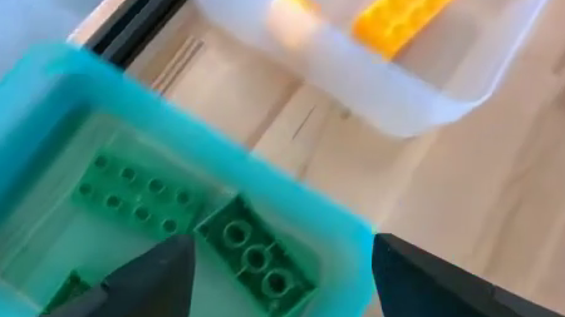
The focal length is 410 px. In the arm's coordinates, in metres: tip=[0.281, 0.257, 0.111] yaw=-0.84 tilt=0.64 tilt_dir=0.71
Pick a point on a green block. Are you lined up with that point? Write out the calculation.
Green block: at (258, 258)
Going straight down, the gripper lands at: (272, 276)
Offset right in the picture ≈ -0.007 m
Offset up in the picture ≈ 0.009 m
Picture right, in the arm's axes = (cos(yaw), sin(yaw)) = (cos(-0.84), sin(-0.84)) = (0.667, -0.745)
Picture up, in the arm's axes = (-sin(yaw), cos(yaw)) = (0.745, 0.667)
Move = offset right × picture right + offset up × picture up = -0.007 × (0.667, -0.745) + 0.009 × (0.745, 0.667) = (0.002, 0.011) m
Target = tip + move = (0.281, 0.257) + (0.002, 0.011) = (0.283, 0.268) m
Length of the move = √(0.002² + 0.011²) = 0.011 m
Lined up (within 0.02 m)? 0.011 < 0.02, so yes
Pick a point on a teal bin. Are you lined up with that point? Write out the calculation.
Teal bin: at (82, 172)
Going straight down, the gripper lands at: (272, 276)
Offset right in the picture ≈ -0.110 m
Offset up in the picture ≈ 0.061 m
Picture right, in the arm's axes = (cos(yaw), sin(yaw)) = (cos(-0.84), sin(-0.84)) = (0.667, -0.745)
Picture up, in the arm's axes = (-sin(yaw), cos(yaw)) = (0.745, 0.667)
Move = offset right × picture right + offset up × picture up = -0.110 × (0.667, -0.745) + 0.061 × (0.745, 0.667) = (-0.028, 0.123) m
Target = tip + move = (0.281, 0.257) + (-0.028, 0.123) = (0.253, 0.380) m
Length of the move = √((-0.028)² + 0.123²) = 0.126 m
Lined up (within 0.02 m)? 0.126 ≥ 0.02, so no
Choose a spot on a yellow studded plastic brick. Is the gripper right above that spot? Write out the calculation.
Yellow studded plastic brick: at (403, 10)
Going straight down, the gripper lands at: (272, 276)
Offset right in the picture ≈ 0.083 m
Offset up in the picture ≈ 0.158 m
Picture right, in the arm's axes = (cos(yaw), sin(yaw)) = (cos(-0.84), sin(-0.84)) = (0.667, -0.745)
Picture up, in the arm's axes = (-sin(yaw), cos(yaw)) = (0.745, 0.667)
Move = offset right × picture right + offset up × picture up = 0.083 × (0.667, -0.745) + 0.158 × (0.745, 0.667) = (0.173, 0.044) m
Target = tip + move = (0.281, 0.257) + (0.173, 0.044) = (0.454, 0.301) m
Length of the move = √(0.173² + 0.044²) = 0.179 m
Lined up (within 0.02 m)? 0.179 ≥ 0.02, so no
